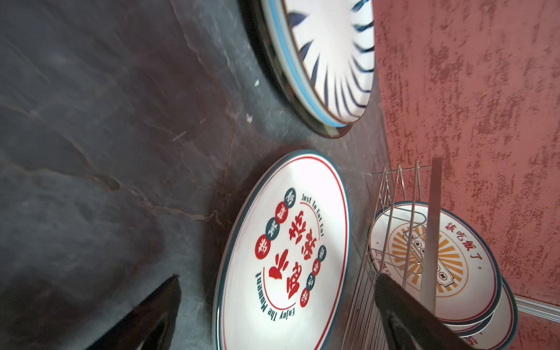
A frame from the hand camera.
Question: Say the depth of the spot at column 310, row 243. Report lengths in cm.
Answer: 21.4 cm

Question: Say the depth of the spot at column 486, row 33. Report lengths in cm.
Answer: 33.9 cm

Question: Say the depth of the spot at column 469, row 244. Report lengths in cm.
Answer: 32.3 cm

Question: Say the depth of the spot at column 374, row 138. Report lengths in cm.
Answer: 42.2 cm

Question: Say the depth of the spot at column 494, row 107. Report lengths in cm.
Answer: 38.9 cm

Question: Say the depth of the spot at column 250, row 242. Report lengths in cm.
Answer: 14.6 cm

